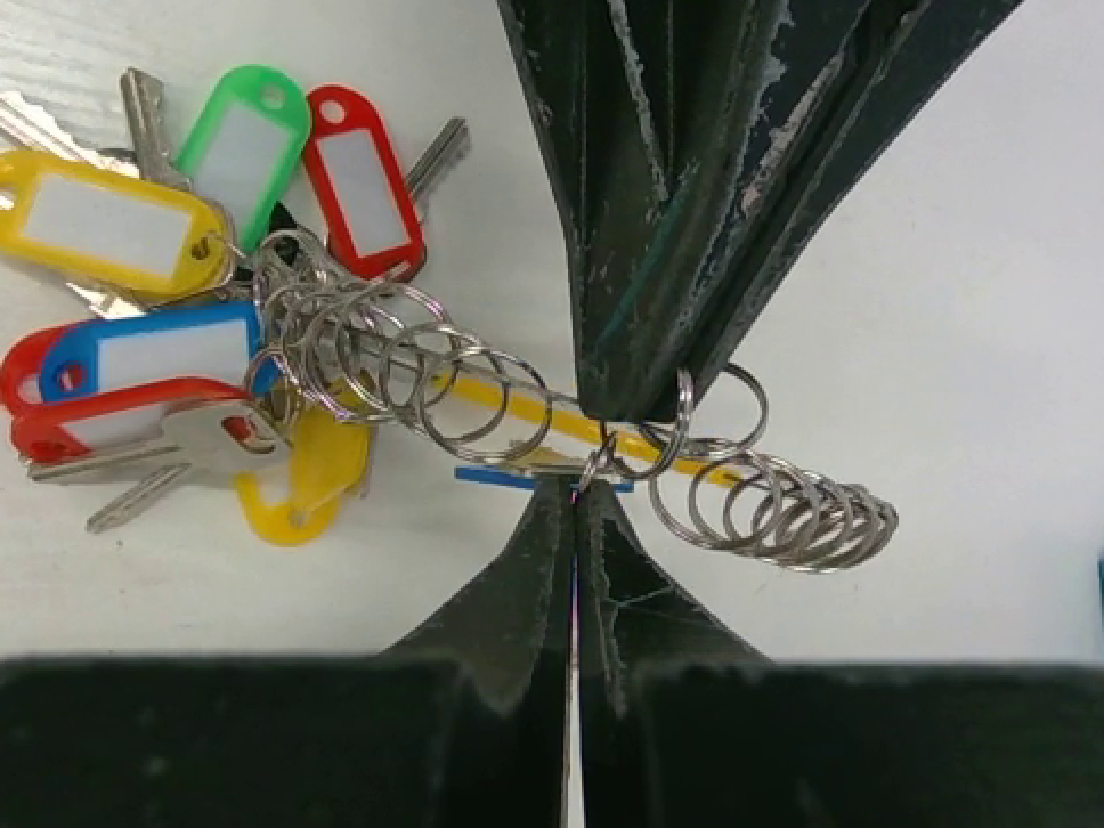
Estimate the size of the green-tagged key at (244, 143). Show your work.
Real size ≈ 3.3 cm
Edge pixels: (218, 202), (277, 71)
Size in pixels = √((277 − 218)² + (202 − 71)²) = 144 px
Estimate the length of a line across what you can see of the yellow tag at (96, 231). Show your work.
Real size ≈ 2.2 cm
Edge pixels: (83, 277), (113, 174)
Size in pixels = √((113 − 83)² + (277 − 174)²) = 107 px
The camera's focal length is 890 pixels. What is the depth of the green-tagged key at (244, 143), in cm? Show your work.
Distance = focal length × real size / size in pixels = 890 × 3.3 / 144 = 20.4 cm
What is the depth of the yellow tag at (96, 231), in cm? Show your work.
Distance = focal length × real size / size in pixels = 890 × 2.2 / 107 = 18.3 cm
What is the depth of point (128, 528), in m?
0.19
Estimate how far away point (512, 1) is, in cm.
13.2
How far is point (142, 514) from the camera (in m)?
0.19
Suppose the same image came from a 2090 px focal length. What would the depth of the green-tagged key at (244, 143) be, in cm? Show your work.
Distance = focal length × real size / size in pixels = 2090 × 3.3 / 144 = 47.9 cm
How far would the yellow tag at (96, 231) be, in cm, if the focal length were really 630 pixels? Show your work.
Distance = focal length × real size / size in pixels = 630 × 2.2 / 107 = 13.0 cm
